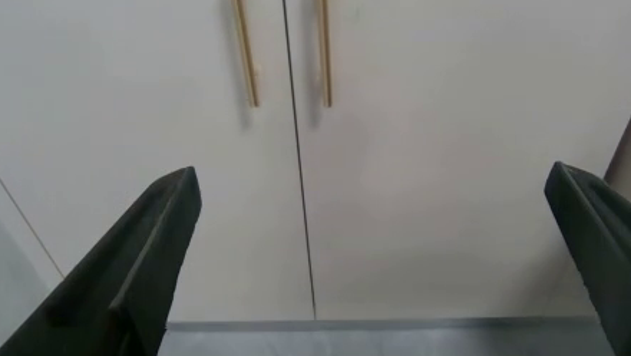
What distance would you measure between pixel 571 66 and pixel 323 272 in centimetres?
37.5

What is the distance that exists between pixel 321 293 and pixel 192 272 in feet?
0.59

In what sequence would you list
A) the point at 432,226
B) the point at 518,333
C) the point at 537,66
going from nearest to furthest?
the point at 537,66 < the point at 432,226 < the point at 518,333

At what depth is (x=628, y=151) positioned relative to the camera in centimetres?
50.2

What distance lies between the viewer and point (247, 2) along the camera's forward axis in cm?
40.2

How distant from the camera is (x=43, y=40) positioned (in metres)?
0.44

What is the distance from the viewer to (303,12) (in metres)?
0.40

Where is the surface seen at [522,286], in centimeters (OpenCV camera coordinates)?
(28.4, 14.8, 61.3)

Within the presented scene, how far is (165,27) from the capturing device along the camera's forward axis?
0.42 m

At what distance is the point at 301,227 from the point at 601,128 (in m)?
0.34

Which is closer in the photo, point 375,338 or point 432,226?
point 432,226

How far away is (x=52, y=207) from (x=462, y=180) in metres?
0.47

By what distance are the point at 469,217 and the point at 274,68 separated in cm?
28.2

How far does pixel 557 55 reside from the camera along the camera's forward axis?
1.359 ft

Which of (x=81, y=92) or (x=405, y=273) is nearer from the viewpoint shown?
(x=81, y=92)

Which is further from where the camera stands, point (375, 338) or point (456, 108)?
point (375, 338)

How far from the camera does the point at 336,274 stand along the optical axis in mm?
620

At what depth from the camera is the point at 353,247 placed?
573 millimetres

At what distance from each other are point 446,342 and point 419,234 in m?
0.33

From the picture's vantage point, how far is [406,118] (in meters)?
0.46

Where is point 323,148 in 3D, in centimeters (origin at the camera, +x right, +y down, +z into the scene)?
(0.9, -3.0, 48.6)

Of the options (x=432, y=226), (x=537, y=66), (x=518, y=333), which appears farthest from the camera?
(x=518, y=333)

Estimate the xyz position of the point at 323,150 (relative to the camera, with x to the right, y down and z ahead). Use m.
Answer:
(0.010, -0.028, 0.487)
